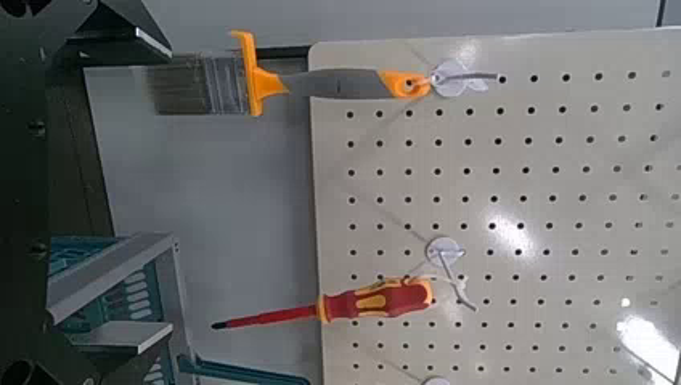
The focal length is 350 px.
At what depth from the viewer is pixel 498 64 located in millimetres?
322

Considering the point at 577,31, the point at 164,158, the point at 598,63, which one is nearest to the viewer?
the point at 598,63

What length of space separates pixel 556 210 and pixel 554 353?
0.556 feet

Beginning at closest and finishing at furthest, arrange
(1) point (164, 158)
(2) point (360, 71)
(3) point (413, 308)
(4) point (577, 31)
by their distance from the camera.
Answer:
(2) point (360, 71) < (3) point (413, 308) < (4) point (577, 31) < (1) point (164, 158)

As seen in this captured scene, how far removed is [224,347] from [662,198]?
1.713 feet

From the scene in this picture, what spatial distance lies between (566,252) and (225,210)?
1.233 feet

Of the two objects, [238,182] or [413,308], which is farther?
[238,182]

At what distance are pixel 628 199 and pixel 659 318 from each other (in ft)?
0.466

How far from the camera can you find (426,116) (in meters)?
0.338

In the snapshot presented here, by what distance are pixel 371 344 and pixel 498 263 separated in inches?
6.66

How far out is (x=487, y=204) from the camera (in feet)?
1.162

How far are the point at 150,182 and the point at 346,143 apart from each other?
0.786 feet

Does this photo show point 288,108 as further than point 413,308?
Yes

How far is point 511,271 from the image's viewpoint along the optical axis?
369 mm

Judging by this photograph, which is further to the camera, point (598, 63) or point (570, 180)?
point (570, 180)

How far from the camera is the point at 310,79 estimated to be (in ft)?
0.904

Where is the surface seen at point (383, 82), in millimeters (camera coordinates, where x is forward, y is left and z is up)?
(267, -31, 88)

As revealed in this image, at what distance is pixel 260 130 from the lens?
383 mm

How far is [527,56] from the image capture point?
1.043 ft

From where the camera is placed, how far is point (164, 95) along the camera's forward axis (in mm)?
282

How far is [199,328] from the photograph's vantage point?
45.1 cm

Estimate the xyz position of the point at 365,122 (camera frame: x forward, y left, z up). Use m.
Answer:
(0.344, -0.022, 0.073)

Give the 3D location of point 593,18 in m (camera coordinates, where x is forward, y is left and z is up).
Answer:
(0.334, -0.242, 0.173)
